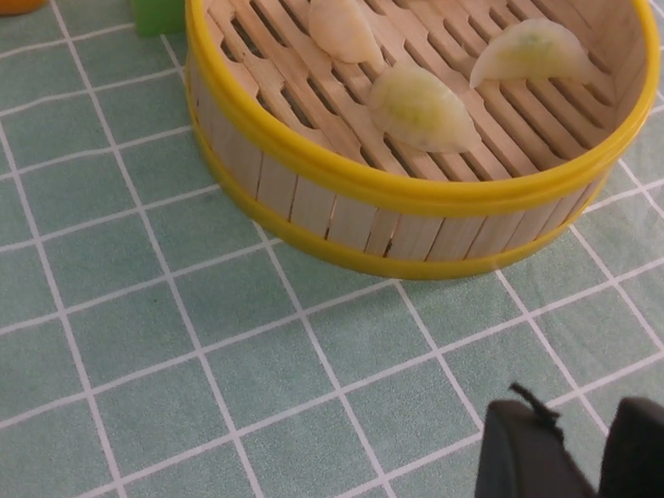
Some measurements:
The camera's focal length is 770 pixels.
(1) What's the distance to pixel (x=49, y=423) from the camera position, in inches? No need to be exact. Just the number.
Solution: 12
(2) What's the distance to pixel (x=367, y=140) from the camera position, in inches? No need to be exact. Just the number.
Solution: 14
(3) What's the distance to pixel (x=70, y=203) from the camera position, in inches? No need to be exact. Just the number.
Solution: 14
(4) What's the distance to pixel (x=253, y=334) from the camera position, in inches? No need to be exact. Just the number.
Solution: 13
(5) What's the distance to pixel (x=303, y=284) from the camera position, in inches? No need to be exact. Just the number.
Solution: 14
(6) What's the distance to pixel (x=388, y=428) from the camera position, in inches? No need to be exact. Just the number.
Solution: 13
